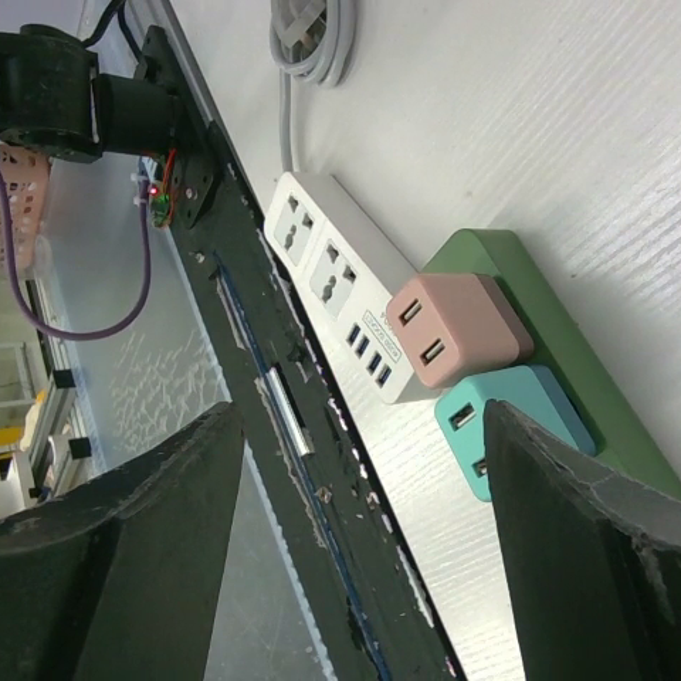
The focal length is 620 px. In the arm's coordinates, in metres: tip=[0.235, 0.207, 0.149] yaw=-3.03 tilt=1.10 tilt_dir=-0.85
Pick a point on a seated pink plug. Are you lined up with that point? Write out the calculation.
Seated pink plug: at (457, 329)
Where the gripper would land if lowered straight down: (632, 368)
Error right in the picture ≈ -0.030 m
Error up in the picture ≈ 0.016 m
Picture right, in the arm's axes = (cos(yaw), sin(yaw)) = (cos(-3.03), sin(-3.03)) = (-0.994, -0.111)
Picture up, in the arm's axes = (-sin(yaw), cos(yaw)) = (0.111, -0.994)
Move = error right × picture right + error up × picture up = -0.030 × (-0.994, -0.111) + 0.016 × (0.111, -0.994) = (0.032, -0.013) m
New position = tip + move = (0.235, 0.207) + (0.032, -0.013) = (0.267, 0.194) m
Length of the move = √(0.032² + (-0.013)²) = 0.035 m
Lined up (within 0.02 m)? 0.035 ≥ 0.02, so no
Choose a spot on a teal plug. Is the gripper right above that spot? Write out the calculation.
Teal plug: at (527, 392)
Where the gripper would land if lowered straight down: (632, 368)
Error right in the picture ≈ -0.013 m
Error up in the picture ≈ -0.006 m
Picture right, in the arm's axes = (cos(yaw), sin(yaw)) = (cos(-3.03), sin(-3.03)) = (-0.994, -0.111)
Picture up, in the arm's axes = (-sin(yaw), cos(yaw)) = (0.111, -0.994)
Move = error right × picture right + error up × picture up = -0.013 × (-0.994, -0.111) + (-0.006) × (0.111, -0.994) = (0.012, 0.007) m
New position = tip + move = (0.235, 0.207) + (0.012, 0.007) = (0.247, 0.214) m
Length of the move = √(0.012² + 0.007²) = 0.014 m
Lined up (within 0.02 m)? 0.014 < 0.02, so yes
